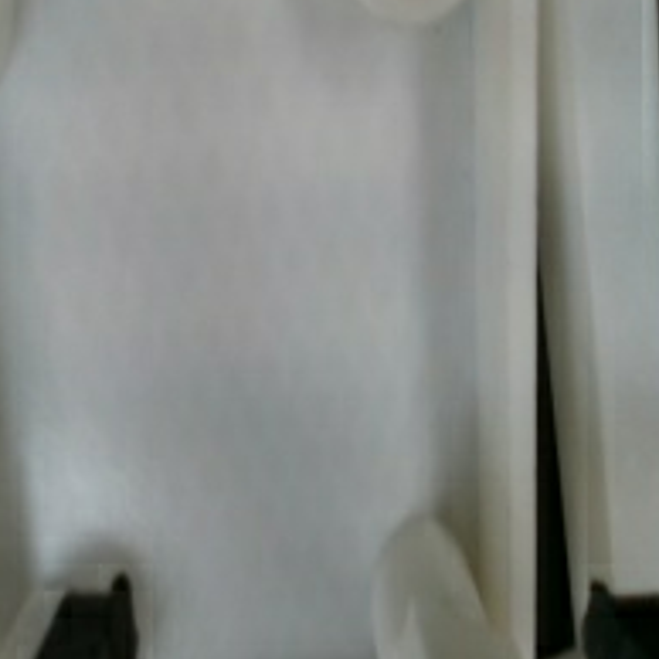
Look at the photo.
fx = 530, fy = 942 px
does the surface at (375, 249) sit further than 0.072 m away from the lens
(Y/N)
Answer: Y
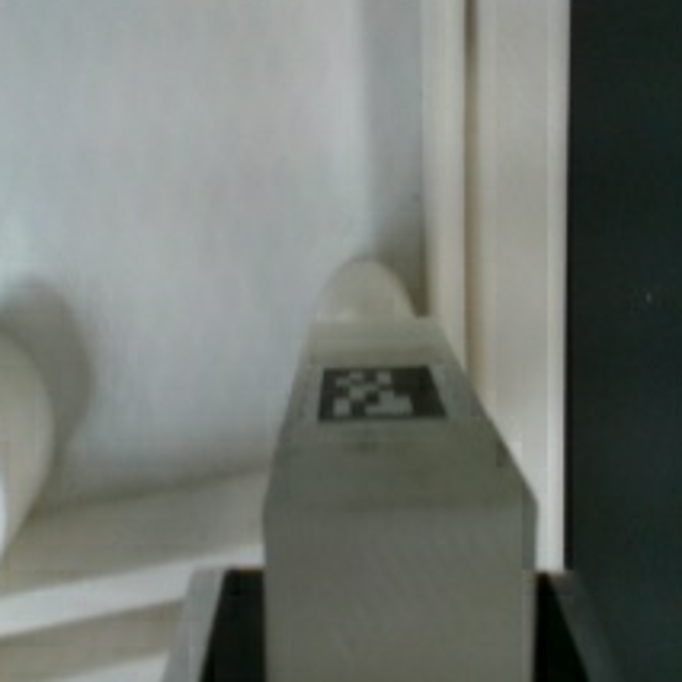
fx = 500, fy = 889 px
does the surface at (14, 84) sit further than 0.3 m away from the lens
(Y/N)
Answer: N
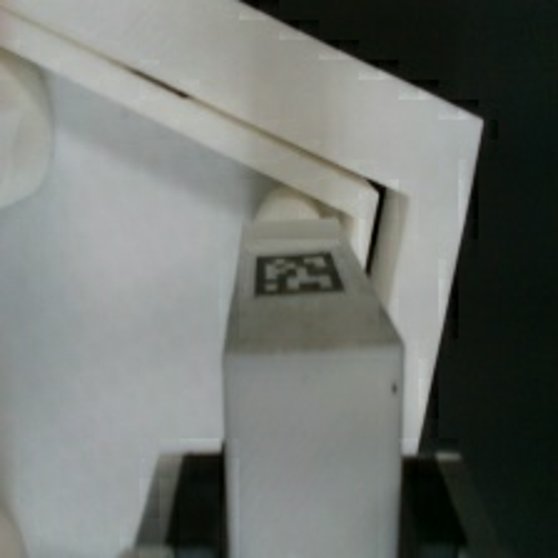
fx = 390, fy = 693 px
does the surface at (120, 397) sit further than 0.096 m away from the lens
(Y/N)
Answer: Y
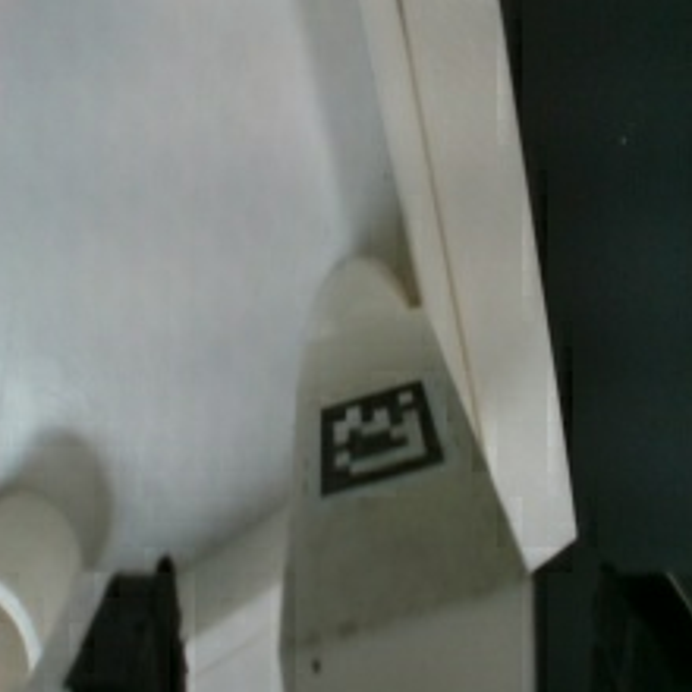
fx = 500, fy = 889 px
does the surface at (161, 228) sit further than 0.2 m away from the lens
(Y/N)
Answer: N
